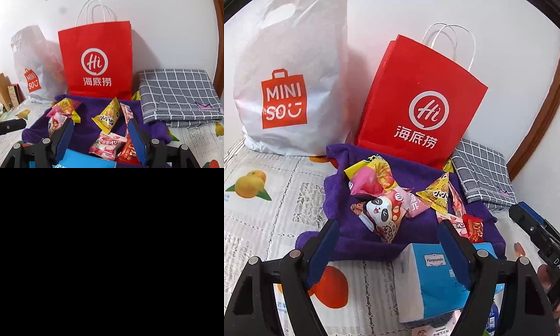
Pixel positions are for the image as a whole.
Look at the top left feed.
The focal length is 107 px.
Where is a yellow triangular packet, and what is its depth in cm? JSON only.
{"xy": [107, 115], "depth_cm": 26.0}
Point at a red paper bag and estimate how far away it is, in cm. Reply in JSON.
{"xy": [96, 61], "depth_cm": 30.3}
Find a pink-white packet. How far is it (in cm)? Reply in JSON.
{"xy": [107, 145], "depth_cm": 19.9}
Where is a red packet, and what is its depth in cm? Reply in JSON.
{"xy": [129, 151], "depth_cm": 18.1}
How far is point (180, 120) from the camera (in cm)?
22.1
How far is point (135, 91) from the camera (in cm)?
37.0
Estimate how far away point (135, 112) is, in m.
0.302
